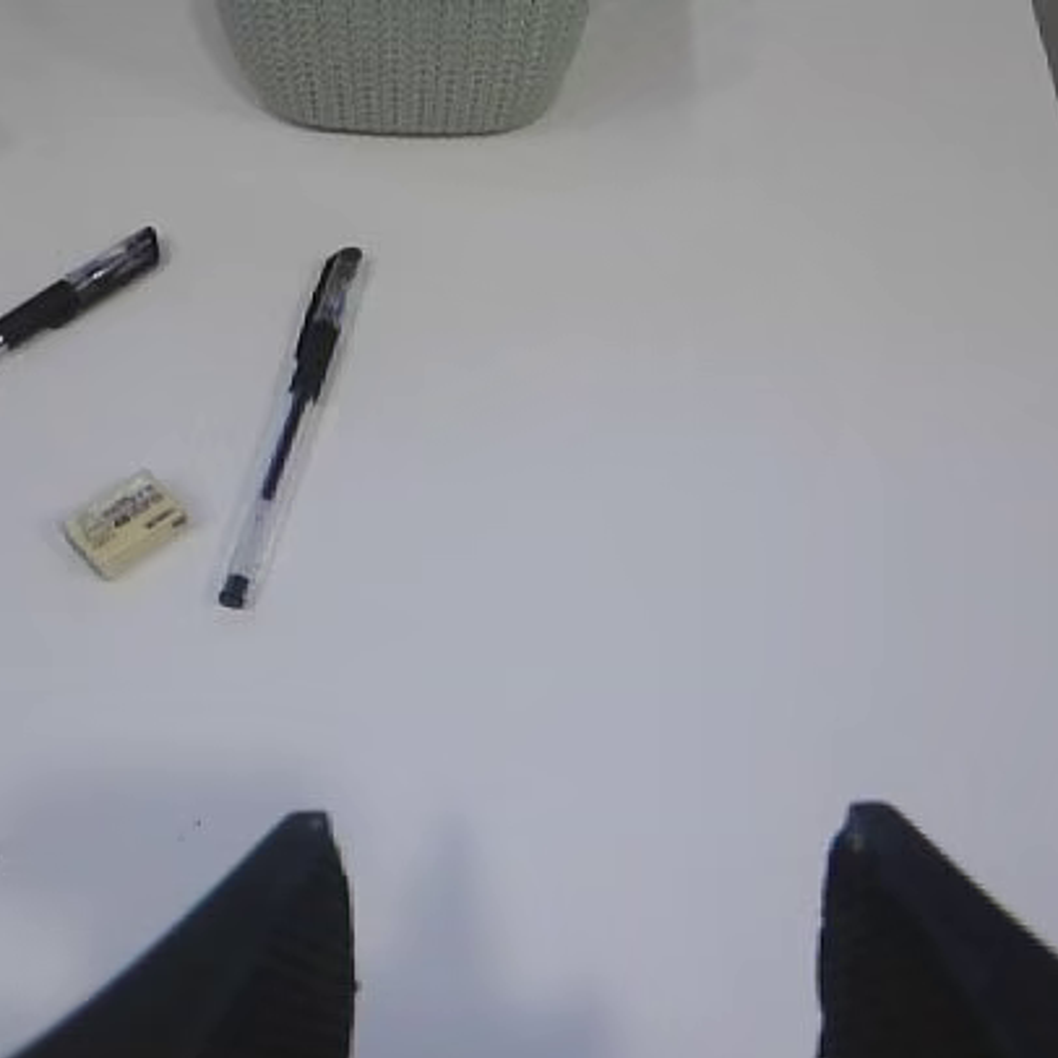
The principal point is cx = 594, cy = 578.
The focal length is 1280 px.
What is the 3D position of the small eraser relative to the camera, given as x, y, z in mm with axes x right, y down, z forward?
(-145, -18, 405)

